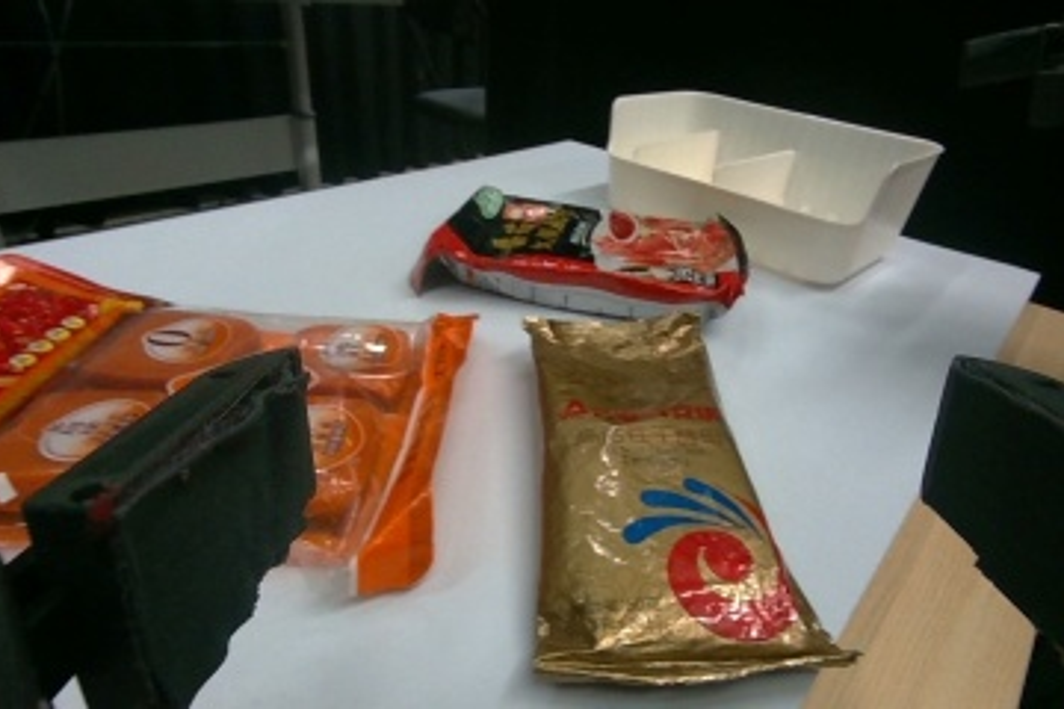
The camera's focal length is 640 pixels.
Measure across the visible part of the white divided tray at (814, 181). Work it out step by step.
Real size ≈ 23.3 cm
Opposite edges: (609, 155), (906, 219)
Size in pixels = √((906 − 609)² + (219 − 155)²) = 304 px
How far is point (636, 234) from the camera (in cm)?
45.4
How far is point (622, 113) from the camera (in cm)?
54.5
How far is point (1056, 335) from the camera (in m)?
0.471
